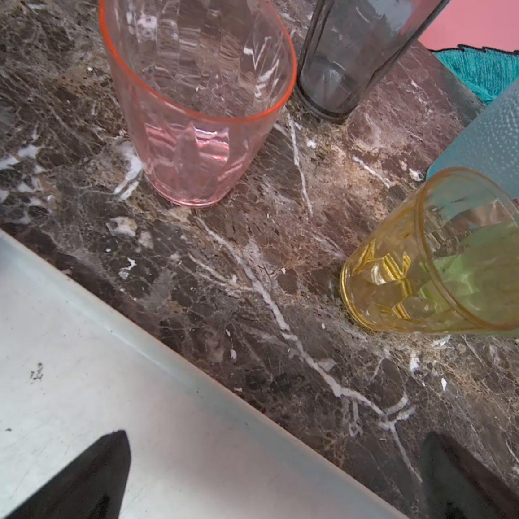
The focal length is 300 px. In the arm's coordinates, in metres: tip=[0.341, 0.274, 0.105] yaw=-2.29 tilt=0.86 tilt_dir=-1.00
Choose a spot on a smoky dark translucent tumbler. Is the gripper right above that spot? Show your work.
Smoky dark translucent tumbler: at (361, 34)
Spot straight below the gripper: (221, 425)
Gap right in the picture ≈ 0.070 m
Gap up in the picture ≈ 0.229 m
Picture right, in the arm's axes = (cos(yaw), sin(yaw)) = (cos(-2.29), sin(-2.29)) = (-0.659, -0.752)
Picture up, in the arm's axes = (-sin(yaw), cos(yaw)) = (0.752, -0.659)
Move = gap right × picture right + gap up × picture up = 0.070 × (-0.659, -0.752) + 0.229 × (0.752, -0.659) = (0.126, -0.204) m
New position = tip + move = (0.341, 0.274) + (0.126, -0.204) = (0.467, 0.070) m
Distance to move = √(0.126² + (-0.204)²) = 0.240 m
Lined up (within 0.02 m)? 0.240 ≥ 0.02, so no
